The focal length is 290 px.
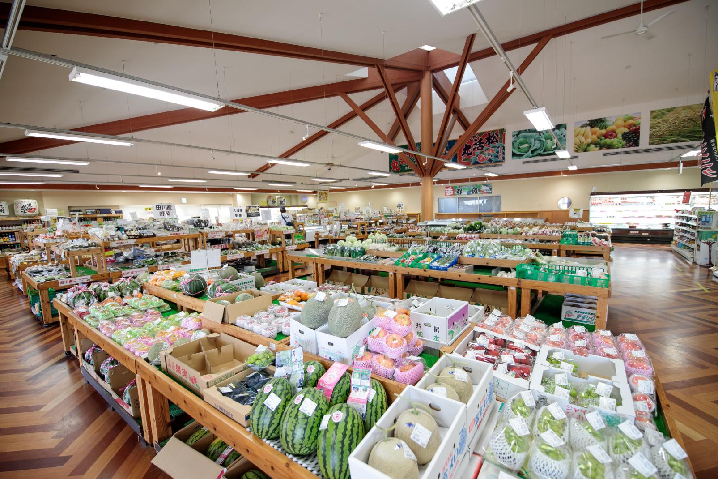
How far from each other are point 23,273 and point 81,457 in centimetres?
657

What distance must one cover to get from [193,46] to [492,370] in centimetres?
592

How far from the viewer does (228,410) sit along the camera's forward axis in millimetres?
1444

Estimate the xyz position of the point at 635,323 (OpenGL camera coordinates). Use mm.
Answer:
(4121, -1255, -4328)

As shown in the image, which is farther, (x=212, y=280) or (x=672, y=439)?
(x=212, y=280)

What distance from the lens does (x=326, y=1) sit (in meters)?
4.11

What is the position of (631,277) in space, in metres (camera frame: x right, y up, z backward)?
(6.49, -0.91, -6.93)

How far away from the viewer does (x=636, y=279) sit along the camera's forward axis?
6809 mm

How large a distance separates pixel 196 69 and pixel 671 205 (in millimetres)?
17291

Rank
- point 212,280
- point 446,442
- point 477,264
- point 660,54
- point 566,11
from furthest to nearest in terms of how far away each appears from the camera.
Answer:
point 660,54, point 566,11, point 477,264, point 212,280, point 446,442

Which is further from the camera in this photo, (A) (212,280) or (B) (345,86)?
(B) (345,86)

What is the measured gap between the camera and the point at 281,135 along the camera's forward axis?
37.0 ft

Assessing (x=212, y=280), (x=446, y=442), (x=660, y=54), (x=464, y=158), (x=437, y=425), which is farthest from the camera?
(x=464, y=158)

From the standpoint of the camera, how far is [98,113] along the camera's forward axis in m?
6.70

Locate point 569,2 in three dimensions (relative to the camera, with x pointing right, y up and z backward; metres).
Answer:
(3.68, 4.14, -5.09)

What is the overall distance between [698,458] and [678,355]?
2.00 meters

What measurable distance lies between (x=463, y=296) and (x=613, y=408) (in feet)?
8.76

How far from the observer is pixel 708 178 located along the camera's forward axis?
16.6ft

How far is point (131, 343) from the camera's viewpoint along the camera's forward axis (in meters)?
2.37

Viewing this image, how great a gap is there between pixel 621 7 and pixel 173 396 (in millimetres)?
8932

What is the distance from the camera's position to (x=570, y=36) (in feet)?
22.5

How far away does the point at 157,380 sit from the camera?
194cm

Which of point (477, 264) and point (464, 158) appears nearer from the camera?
point (477, 264)
